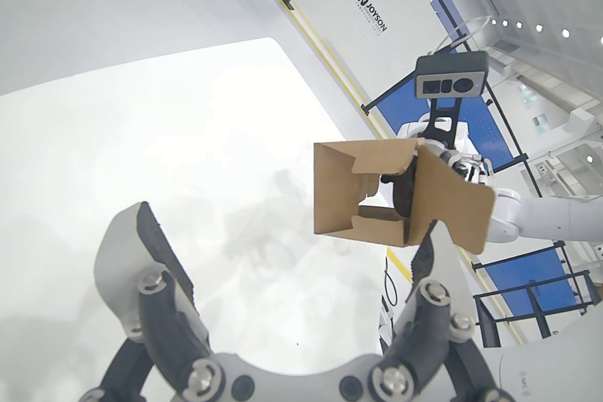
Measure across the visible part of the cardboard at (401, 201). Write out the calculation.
Physical size ≈ 8.2 cm
Edges: (397, 246), (407, 138)
Size in the image = sqrt((407 - 397)^2 + (246 - 138)^2) = 108 px
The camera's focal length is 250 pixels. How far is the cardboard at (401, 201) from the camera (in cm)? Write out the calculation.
Depth = focal length * physical size / size in the image = 250 * 8.2 / 108 = 19.0 cm
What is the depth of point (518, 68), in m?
4.514
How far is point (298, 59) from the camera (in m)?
2.277
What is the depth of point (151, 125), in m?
0.297
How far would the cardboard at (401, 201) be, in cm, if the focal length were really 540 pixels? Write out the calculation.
Depth = focal length * physical size / size in the image = 540 * 8.2 / 108 = 41.0 cm
